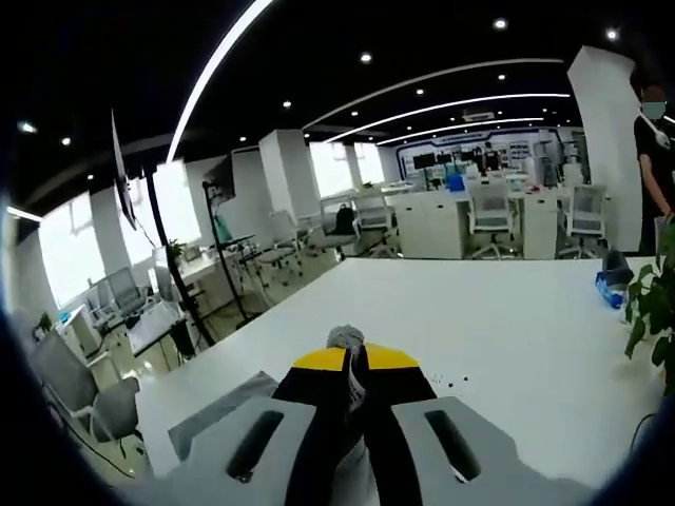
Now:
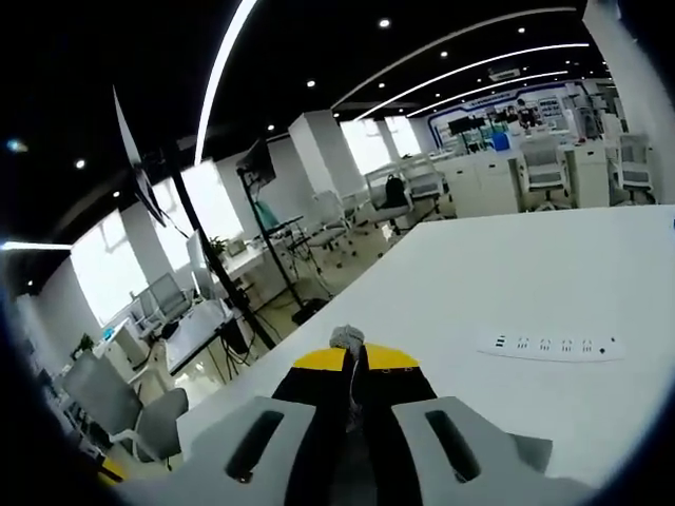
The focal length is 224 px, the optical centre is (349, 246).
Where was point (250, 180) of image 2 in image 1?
[212, 194]
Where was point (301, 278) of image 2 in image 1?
[248, 292]
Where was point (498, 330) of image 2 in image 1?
hidden
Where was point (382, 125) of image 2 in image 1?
[350, 151]
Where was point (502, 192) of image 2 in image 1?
[447, 232]
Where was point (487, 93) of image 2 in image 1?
[460, 131]
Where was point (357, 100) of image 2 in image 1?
[329, 124]
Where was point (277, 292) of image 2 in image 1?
[226, 302]
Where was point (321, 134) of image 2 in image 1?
[288, 153]
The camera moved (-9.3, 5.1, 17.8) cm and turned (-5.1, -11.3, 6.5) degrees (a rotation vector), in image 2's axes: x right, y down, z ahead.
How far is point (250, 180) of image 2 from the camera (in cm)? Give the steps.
Match in image 1: (212, 194)
Lens distortion: too large to triangulate
Depth ≈ 169.5 cm
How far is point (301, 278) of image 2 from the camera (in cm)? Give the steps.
Match in image 1: (248, 292)
Lens distortion: too large to triangulate
Depth ≈ 309.6 cm
